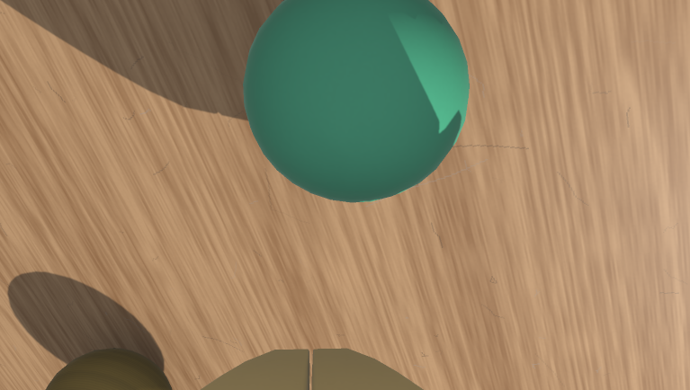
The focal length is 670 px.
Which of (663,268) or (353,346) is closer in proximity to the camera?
(663,268)

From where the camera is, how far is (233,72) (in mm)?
155

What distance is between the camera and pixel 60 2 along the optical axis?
154mm

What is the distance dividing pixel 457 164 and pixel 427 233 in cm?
2.1

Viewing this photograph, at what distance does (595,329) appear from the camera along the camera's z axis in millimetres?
175

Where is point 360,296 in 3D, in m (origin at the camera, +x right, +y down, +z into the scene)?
(0.004, 0.028, 0.185)

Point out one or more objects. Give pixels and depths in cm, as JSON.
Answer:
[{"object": "ball", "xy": [356, 88], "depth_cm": 10.7}]

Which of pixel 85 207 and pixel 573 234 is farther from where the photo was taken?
pixel 85 207

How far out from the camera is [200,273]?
192mm

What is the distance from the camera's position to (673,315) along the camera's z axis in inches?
6.63

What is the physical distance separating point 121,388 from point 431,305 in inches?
3.58

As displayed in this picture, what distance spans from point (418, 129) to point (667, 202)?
2.91 inches

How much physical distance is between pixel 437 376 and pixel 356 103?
0.11 meters

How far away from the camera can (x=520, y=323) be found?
0.18m

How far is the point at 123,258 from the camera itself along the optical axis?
19.5 cm

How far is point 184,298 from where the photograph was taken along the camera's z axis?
199mm

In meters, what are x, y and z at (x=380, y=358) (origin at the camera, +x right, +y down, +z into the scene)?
(0.010, 0.048, 0.196)

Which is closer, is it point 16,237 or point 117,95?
point 117,95
